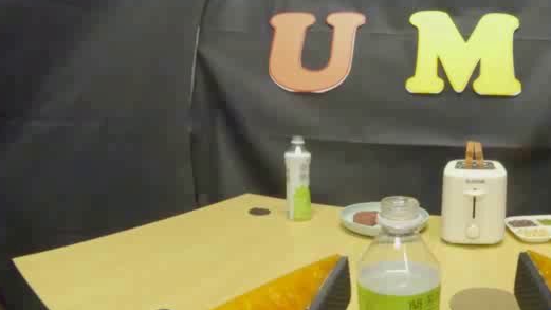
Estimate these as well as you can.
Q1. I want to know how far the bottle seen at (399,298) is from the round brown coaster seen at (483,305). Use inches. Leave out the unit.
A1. 9.6

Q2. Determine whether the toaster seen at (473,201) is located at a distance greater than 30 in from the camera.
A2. no

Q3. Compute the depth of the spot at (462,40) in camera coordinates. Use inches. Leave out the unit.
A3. 31.2

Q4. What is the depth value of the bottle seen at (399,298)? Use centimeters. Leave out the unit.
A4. 18.0

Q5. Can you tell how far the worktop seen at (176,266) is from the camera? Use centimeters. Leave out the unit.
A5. 50.6

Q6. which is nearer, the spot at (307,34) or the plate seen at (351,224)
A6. plate seen at (351,224)

